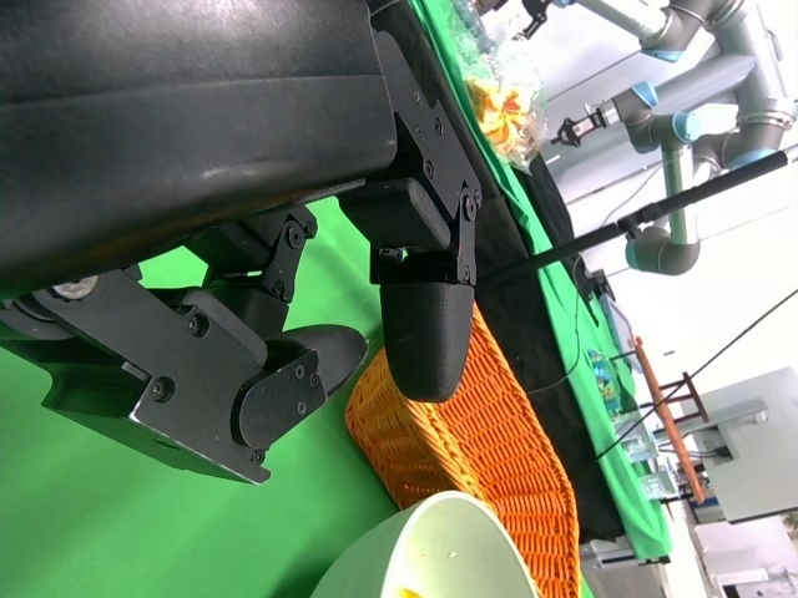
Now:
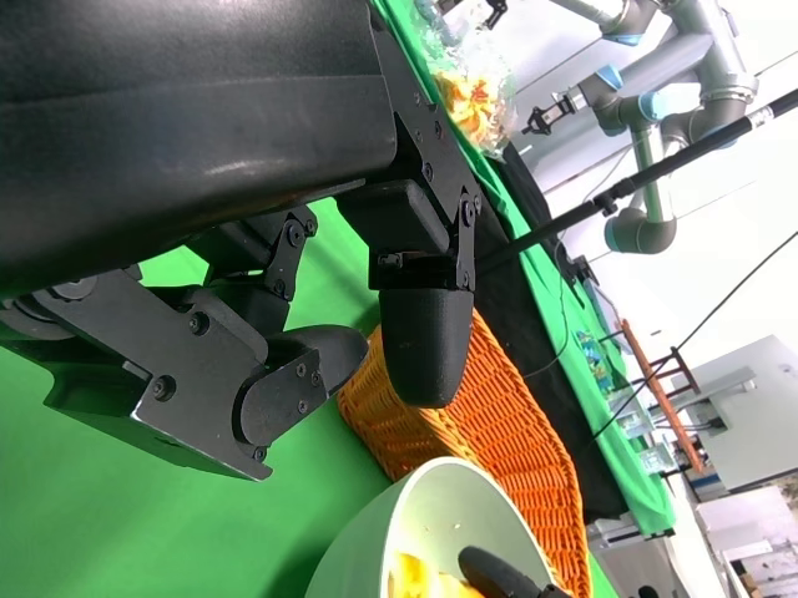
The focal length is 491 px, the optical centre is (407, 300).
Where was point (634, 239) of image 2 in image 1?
[655, 259]
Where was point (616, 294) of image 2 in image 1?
[632, 311]
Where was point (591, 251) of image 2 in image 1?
[610, 265]
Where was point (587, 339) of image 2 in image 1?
[599, 358]
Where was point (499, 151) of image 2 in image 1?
[526, 163]
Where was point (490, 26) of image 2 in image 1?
[528, 36]
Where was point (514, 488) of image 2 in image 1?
[512, 510]
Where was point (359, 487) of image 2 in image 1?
[359, 502]
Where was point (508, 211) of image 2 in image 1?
[529, 224]
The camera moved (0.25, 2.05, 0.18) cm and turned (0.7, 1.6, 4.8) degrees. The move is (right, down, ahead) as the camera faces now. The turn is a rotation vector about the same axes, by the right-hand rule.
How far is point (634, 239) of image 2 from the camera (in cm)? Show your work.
Same point in image 1: (655, 259)
Lens distortion: small
Without the rotation = (655, 259) rotated by (-0.7, -1.6, -4.8) degrees = (634, 246)
Parallax in y = 246 − 239 = 7 px, too small to triangulate
Estimated depth ≈ 152.1 cm
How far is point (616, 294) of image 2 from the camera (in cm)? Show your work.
Same point in image 1: (632, 311)
Lens distortion: small
Without the rotation = (632, 311) rotated by (-0.7, -1.6, -4.8) degrees = (616, 299)
Parallax in y = 299 − 294 = 5 px, too small to triangulate
Estimated depth ≈ 207.8 cm
